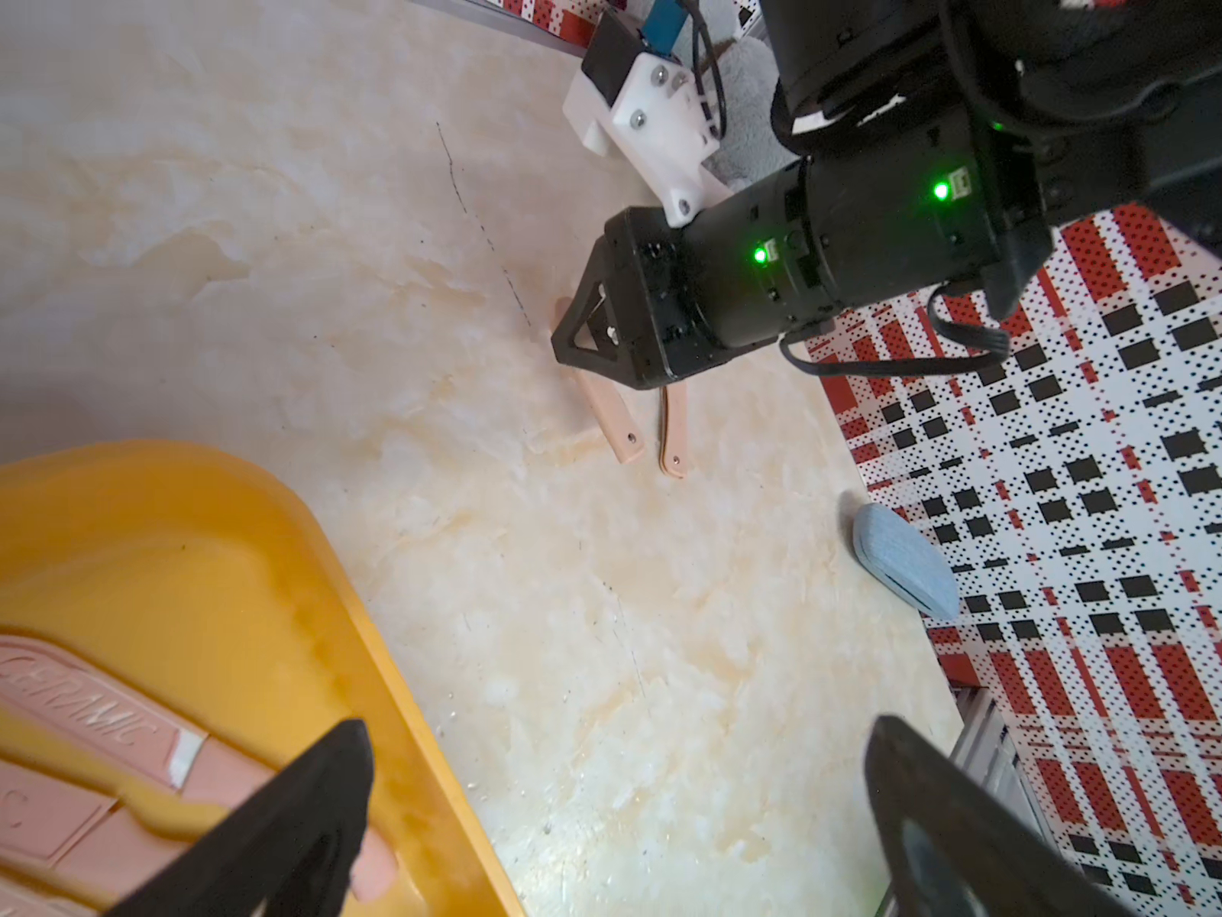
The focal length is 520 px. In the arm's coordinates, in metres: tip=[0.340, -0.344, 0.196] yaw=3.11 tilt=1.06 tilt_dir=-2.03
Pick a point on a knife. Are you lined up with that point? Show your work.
Knife: at (609, 413)
Spot straight below the gripper: (419, 731)
Gap right in the image ≈ 0.111 m
Gap up in the image ≈ 0.175 m
Image right, in the arm's axes = (cos(yaw), sin(yaw)) = (cos(3.11), sin(3.11)) = (-1.000, 0.032)
Image up, in the arm's axes = (-sin(yaw), cos(yaw)) = (-0.032, -1.000)
Move = gap right * image right + gap up * image up = 0.111 * (-1.000, 0.032) + 0.175 * (-0.032, -1.000) = (-0.117, -0.171) m
New position = tip + move = (0.340, -0.344) + (-0.117, -0.171) = (0.223, -0.515) m
Length of the move = sqrt((-0.117)^2 + (-0.171)^2) = 0.207 m
Lined up (within 0.02 m)? 0.207 >= 0.02, so no
